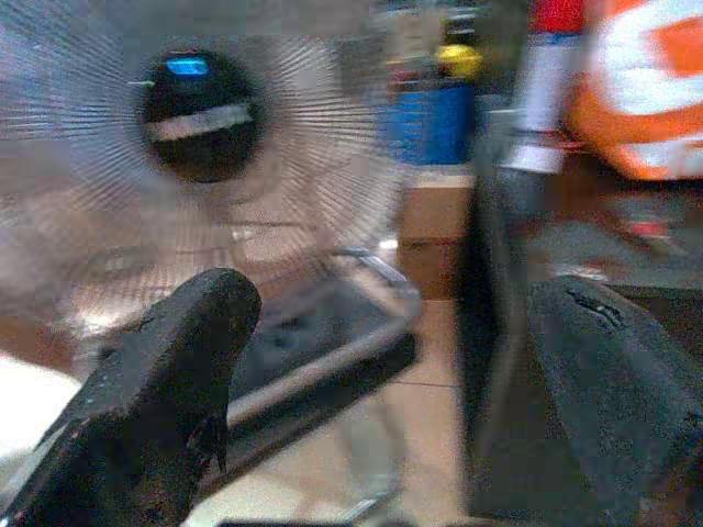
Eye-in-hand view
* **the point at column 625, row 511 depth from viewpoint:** 7 centimetres
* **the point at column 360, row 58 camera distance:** 38 centimetres
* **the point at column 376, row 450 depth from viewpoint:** 83 centimetres
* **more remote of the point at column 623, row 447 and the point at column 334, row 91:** The point at column 334, row 91
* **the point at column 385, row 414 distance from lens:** 88 centimetres
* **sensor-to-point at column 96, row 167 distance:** 32 centimetres
